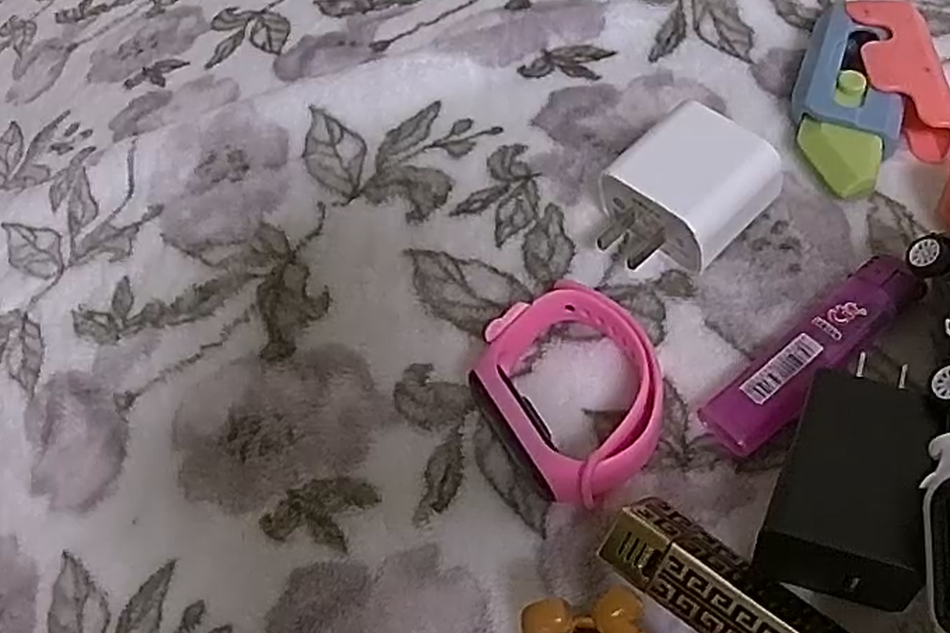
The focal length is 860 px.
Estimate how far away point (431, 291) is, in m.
0.277
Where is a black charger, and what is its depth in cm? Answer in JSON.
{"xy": [844, 517], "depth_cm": 19.5}
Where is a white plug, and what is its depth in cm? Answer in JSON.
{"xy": [690, 188], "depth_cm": 24.7}
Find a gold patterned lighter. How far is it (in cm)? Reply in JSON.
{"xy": [739, 615], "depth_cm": 19.8}
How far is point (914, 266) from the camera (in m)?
0.224
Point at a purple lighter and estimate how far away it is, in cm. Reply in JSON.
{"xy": [816, 356], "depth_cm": 23.3}
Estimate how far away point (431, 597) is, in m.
0.233
